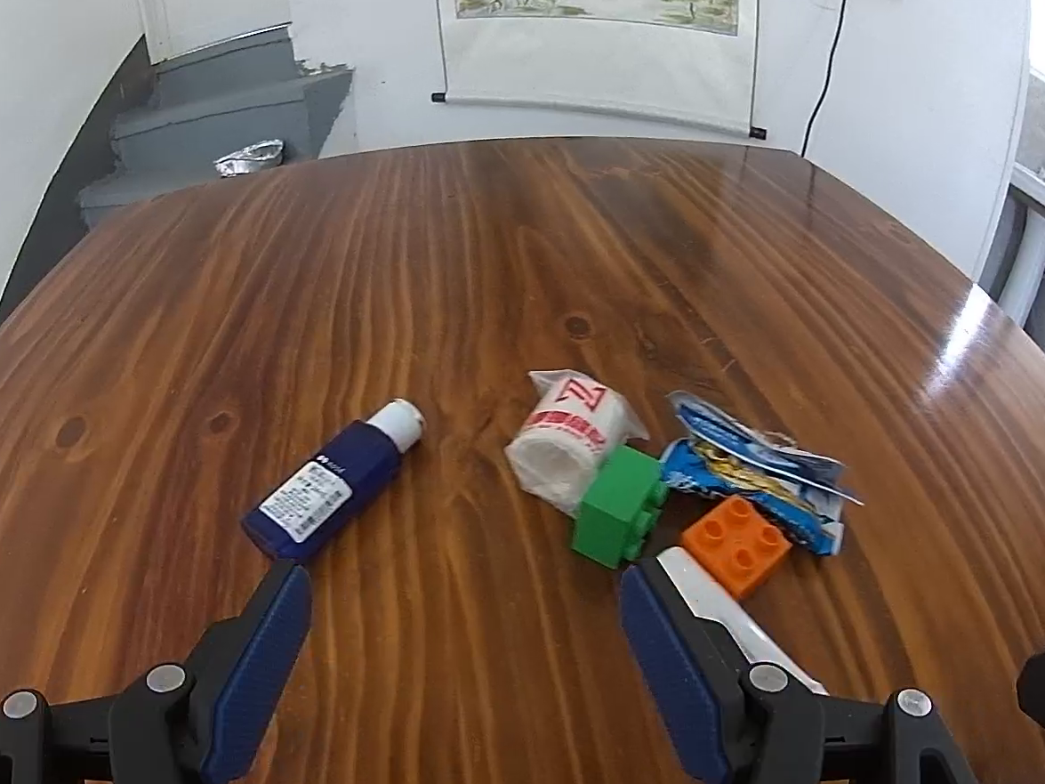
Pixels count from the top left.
Operator: I need the width of the small dark blue bottle. Measure in cm.
Robot: roughly 3 cm
Operator: What depth does the camera see the orange brick seen at <735, 544> at (cm)?
Robot: Its depth is about 18 cm.
Operator: Which has the lower depth value, the small dark blue bottle or the green brick seen at <621, 507>?
Robot: That would be the green brick.
Operator: Length of the green brick seen at <621, 507> (longest side) (cm)?
Robot: About 4 cm, I think.
